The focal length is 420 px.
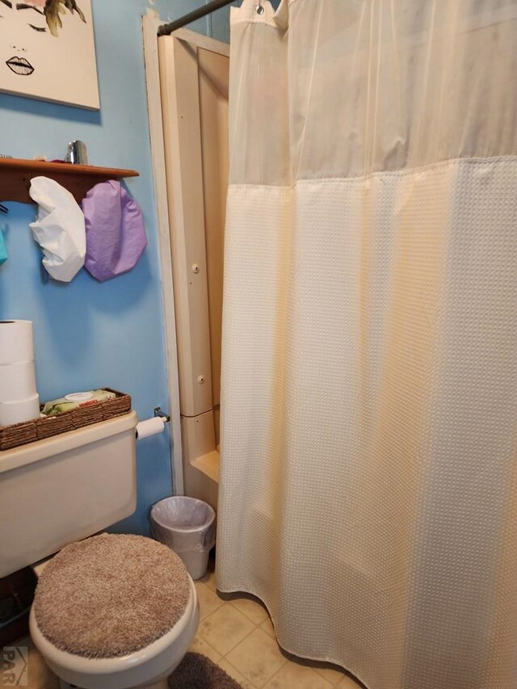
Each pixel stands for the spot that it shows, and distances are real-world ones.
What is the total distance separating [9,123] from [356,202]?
96cm

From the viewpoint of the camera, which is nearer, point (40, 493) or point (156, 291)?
point (40, 493)

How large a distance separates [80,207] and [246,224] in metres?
0.50

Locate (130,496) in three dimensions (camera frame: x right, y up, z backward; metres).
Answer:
(-0.42, -0.50, -1.39)

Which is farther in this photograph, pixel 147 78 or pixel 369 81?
pixel 147 78

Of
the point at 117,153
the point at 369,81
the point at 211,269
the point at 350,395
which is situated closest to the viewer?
the point at 369,81

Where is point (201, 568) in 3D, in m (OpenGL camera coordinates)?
(-0.22, -0.87, -1.63)

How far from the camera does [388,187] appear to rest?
0.97 metres

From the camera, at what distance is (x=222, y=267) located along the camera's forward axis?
1.72 meters

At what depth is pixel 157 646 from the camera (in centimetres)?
93

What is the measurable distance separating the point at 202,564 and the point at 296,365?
3.18 feet

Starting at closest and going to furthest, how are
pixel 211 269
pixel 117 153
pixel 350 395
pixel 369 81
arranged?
pixel 369 81
pixel 350 395
pixel 117 153
pixel 211 269

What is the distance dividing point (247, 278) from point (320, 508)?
709 mm

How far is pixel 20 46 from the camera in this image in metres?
1.11

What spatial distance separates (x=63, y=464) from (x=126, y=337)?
476 mm

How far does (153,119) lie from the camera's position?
1417 mm

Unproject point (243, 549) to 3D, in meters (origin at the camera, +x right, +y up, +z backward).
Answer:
(-0.05, -0.72, -1.48)

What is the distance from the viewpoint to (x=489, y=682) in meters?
1.00

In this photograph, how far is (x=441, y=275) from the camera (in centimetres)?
89

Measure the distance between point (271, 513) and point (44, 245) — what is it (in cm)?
107

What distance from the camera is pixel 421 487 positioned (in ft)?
3.18

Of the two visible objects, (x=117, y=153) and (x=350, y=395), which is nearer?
(x=350, y=395)

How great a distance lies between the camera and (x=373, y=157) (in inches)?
38.6
